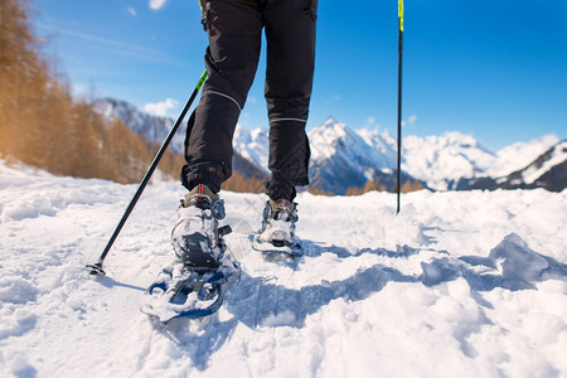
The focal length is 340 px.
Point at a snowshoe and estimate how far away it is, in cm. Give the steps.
Location: (194, 262)
Opposite edges: (179, 316), (213, 193)
Apparent size = sqrt((213 - 179)^2 + (316 - 193)^2) = 128 px
Actual size: about 36.1 cm
Depth = focal length * actual size / apparent size = 340 * 36.1 / 128 = 95.9 cm
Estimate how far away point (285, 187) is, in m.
1.361
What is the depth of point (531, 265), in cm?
112.3
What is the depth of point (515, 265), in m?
1.142
